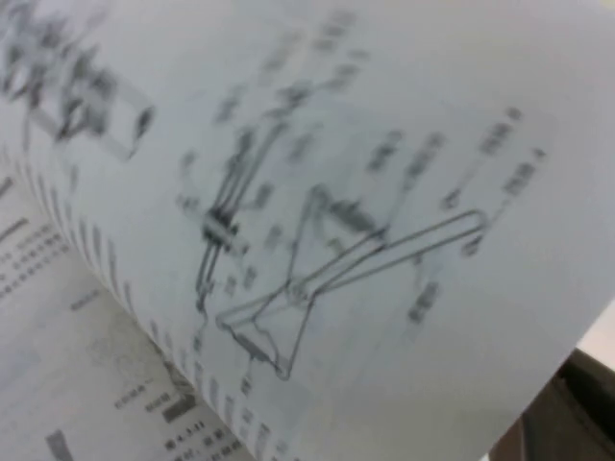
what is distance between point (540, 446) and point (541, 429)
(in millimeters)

4 mm

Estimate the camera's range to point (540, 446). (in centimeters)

7.6 cm

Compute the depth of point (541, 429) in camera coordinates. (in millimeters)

79 mm

